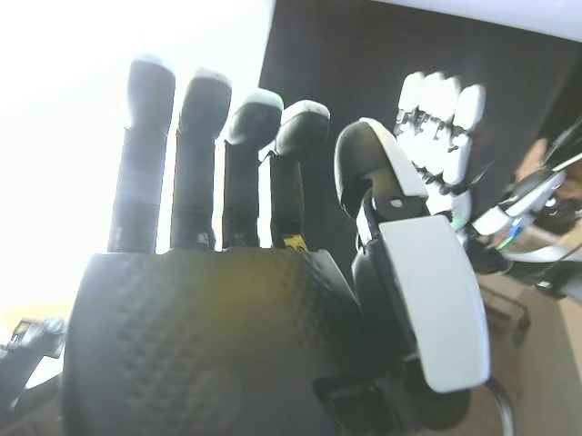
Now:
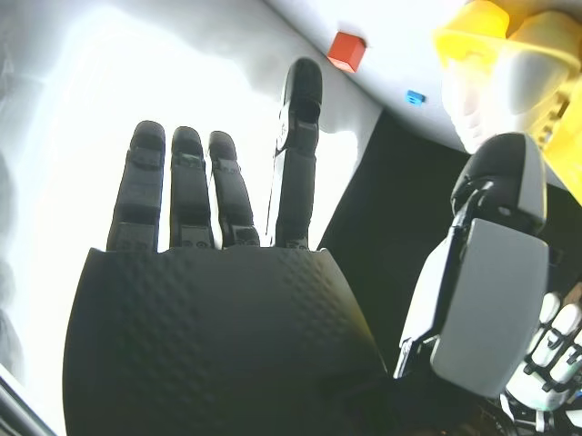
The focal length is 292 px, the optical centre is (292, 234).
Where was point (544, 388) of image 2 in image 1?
[441, 192]
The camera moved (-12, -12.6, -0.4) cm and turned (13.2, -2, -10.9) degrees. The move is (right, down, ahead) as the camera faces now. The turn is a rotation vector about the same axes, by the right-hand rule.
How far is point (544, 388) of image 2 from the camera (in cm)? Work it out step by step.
Match in image 1: (441, 192)
Lens distortion: too large to triangulate
Estimated depth ≈ 33.0 cm
